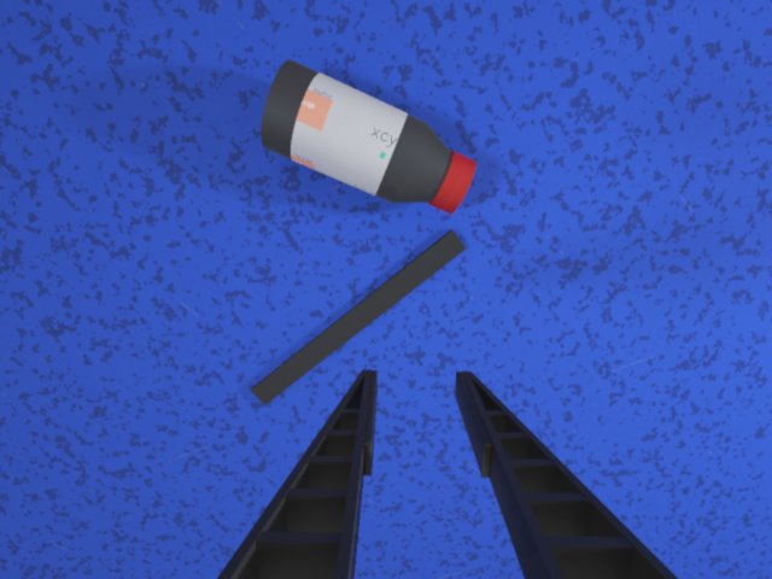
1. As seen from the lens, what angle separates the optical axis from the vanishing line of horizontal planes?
75 degrees
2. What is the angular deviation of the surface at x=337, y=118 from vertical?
81 degrees
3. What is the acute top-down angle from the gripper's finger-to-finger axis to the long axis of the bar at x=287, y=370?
39 degrees
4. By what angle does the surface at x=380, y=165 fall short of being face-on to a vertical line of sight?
21 degrees
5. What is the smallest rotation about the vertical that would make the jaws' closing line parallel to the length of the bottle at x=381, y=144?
22 degrees
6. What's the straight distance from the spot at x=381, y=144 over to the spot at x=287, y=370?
15 centimeters
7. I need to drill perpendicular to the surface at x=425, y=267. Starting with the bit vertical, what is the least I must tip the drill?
0 degrees
